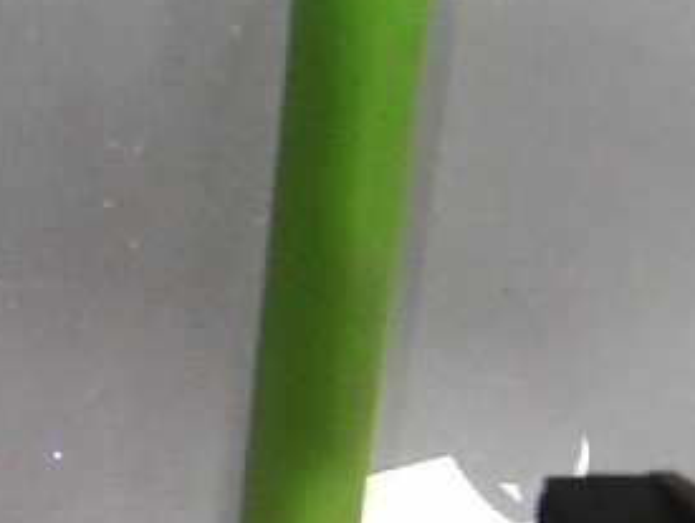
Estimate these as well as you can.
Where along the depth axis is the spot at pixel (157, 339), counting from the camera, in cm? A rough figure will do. It's 16 centimetres away.
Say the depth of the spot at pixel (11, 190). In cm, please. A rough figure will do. Maybe 15 centimetres.
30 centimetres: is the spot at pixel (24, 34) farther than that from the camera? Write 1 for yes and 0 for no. 0
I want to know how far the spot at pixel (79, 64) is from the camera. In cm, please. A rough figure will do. Roughly 15 centimetres from the viewpoint.
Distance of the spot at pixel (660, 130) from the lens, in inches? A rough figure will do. Somewhere near 6 inches.
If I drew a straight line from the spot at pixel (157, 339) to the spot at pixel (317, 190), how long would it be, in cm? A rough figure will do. About 3 centimetres.
